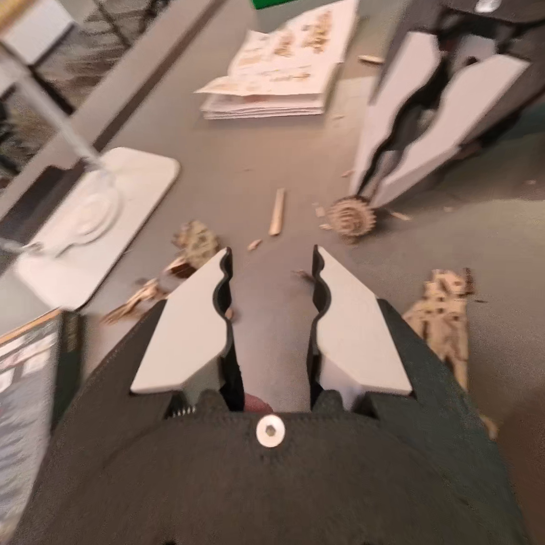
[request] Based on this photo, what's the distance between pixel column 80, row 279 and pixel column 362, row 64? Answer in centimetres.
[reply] 41.6
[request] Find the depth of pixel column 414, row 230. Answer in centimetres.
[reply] 18.2
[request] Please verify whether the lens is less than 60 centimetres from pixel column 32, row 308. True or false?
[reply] True.
